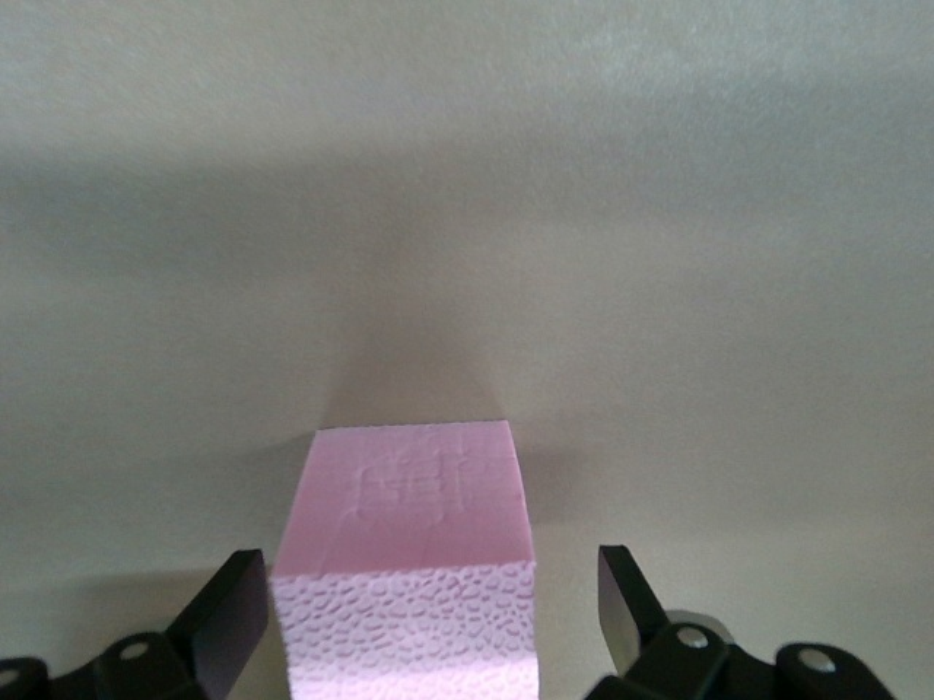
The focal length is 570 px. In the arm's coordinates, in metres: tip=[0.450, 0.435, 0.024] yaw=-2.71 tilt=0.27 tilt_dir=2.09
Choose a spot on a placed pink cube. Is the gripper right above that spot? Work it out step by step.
Placed pink cube: pixel (402, 560)
Going straight down, the gripper lands at: (433, 557)
Error right in the picture ≈ -0.005 m
Error up in the picture ≈ 0.030 m
Picture right, in the arm's axes = (cos(yaw), sin(yaw)) = (cos(-2.71), sin(-2.71)) = (-0.908, -0.418)
Picture up, in the arm's axes = (-sin(yaw), cos(yaw)) = (0.418, -0.908)
Move = error right × picture right + error up × picture up = -0.005 × (-0.908, -0.418) + 0.030 × (0.418, -0.908) = (0.017, -0.025) m
New position = tip + move = (0.450, 0.435) + (0.017, -0.025) = (0.467, 0.410) m
Distance to move = √(0.017² + (-0.025)²) = 0.030 m
Lined up (within 0.02 m)? 0.030 ≥ 0.02, so no
